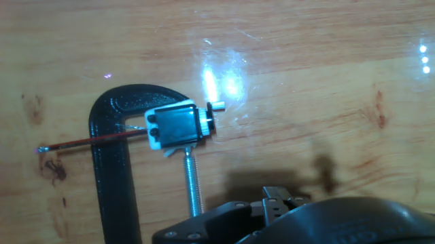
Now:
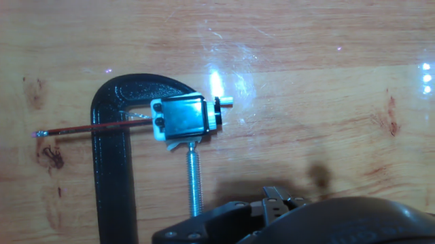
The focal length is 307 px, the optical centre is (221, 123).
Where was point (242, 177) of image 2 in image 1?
[238, 177]
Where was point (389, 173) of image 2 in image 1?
[379, 165]
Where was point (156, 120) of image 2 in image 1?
[151, 131]
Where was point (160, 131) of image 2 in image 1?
[155, 141]
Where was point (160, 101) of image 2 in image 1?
[153, 112]
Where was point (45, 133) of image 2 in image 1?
[46, 148]
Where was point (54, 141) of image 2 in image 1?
[55, 154]
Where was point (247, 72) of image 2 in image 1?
[237, 76]
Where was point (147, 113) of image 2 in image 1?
[142, 124]
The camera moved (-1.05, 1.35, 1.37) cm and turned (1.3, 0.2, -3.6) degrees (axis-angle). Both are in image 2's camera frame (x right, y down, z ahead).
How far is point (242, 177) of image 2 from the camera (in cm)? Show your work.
Match in image 1: (238, 177)
Lens distortion: small
Corrected for the turn = (238, 177) rotated by (-1.3, -0.2, 3.6) degrees = (233, 185)
Parallax in x = 233 - 242 = -9 px, too small to triangulate
Estimated depth ≈ 40.4 cm
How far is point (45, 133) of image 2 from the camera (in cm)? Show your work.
Match in image 1: (46, 148)
Lens distortion: small
Corrected for the turn = (46, 148) rotated by (-1.3, -0.2, 3.6) degrees = (43, 144)
Parallax in y = 144 - 133 = 11 px
Pixels from centre = 144 - 123 = 21 px
Depth = (focal length · move down - pixels from centre · move ahead) / parallax = (307 · 1.35 - 21 · 1.37) / 11 = (414.45 - 28.77) / 11 = 385.68 / 11 = 35.1 cm
